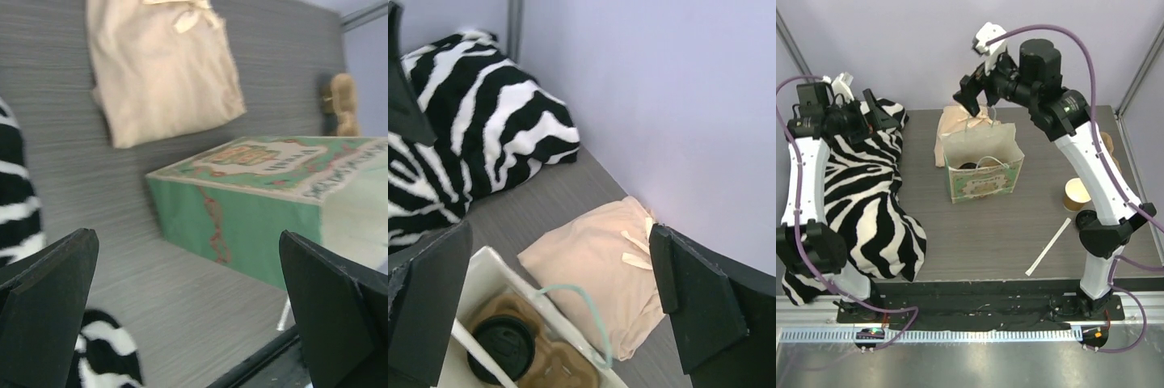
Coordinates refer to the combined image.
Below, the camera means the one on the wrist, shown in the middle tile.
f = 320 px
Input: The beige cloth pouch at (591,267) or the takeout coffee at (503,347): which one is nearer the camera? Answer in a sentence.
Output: For the beige cloth pouch at (591,267) versus the takeout coffee at (503,347), closer to the camera is the takeout coffee.
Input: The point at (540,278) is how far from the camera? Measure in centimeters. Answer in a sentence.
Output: The point at (540,278) has a depth from the camera of 57.3 centimeters.
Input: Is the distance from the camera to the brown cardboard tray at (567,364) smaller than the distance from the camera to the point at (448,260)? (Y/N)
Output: N
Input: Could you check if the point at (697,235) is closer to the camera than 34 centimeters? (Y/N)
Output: N
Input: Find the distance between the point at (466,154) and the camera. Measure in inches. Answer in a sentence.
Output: The point at (466,154) appears at a camera distance of 21.1 inches.
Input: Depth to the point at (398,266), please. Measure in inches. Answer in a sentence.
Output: Relative to the camera, the point at (398,266) sits at a depth of 3.4 inches.
